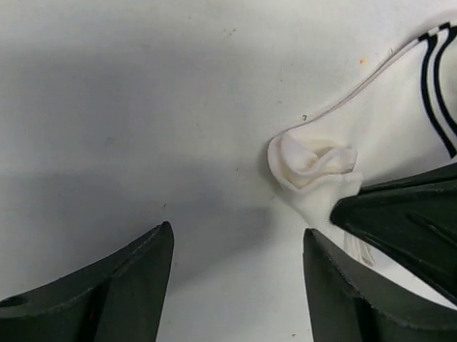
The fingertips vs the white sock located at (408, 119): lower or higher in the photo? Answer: The fingertips are lower in the photo.
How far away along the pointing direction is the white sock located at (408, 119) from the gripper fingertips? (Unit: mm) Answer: Something like 89 mm.
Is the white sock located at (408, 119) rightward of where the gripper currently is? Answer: Yes
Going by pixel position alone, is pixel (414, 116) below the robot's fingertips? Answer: No.
